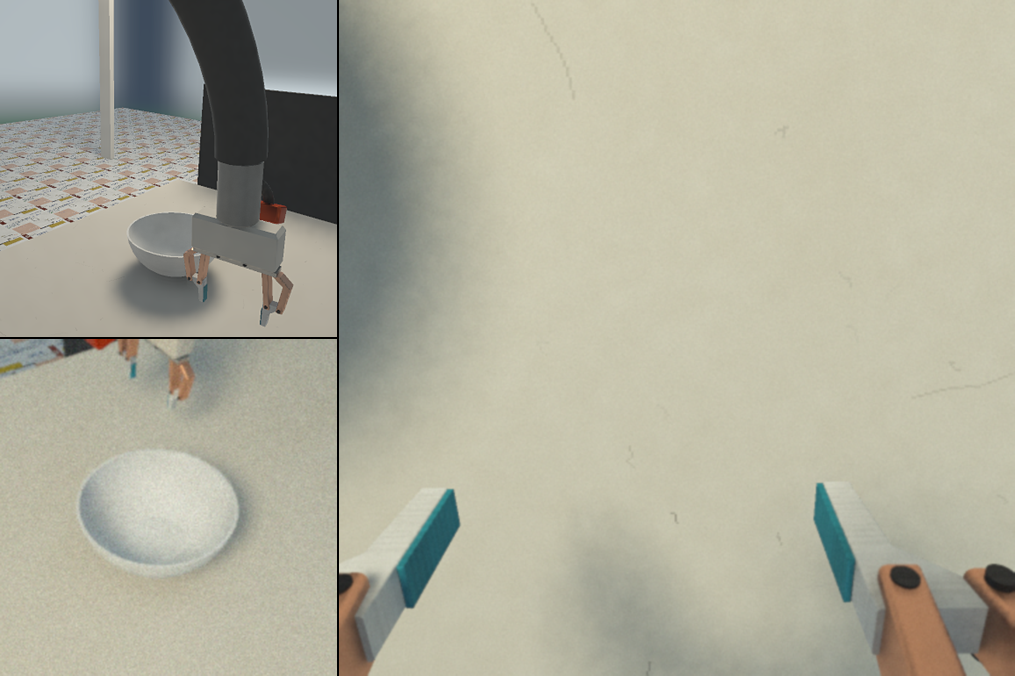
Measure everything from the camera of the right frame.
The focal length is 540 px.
Q1. The spot at pixel [854, 626] is how far from the camera? Report lengths in centimeters.
A1. 20.3 centimeters

Q2. How far into the scene is the spot at pixel [573, 588], counting from the camera? Report lengths in centimeters.
A2. 19.3 centimeters

Q3. how far between the spot at pixel [342, 256] and the spot at pixel [573, 588]
Report lengths in centimeters.
A3. 13.3 centimeters

Q4. how far the spot at pixel [852, 237] from the spot at pixel [813, 77]
Report lengths in centimeters.
A4. 4.4 centimeters

Q5. How far does the spot at pixel [577, 125] lie from the point of view of this shot? Report lengths in centimeters.
A5. 14.6 centimeters

Q6. Distance from camera to the spot at pixel [852, 237]: does it exceed 40 centimeters?
A6. No

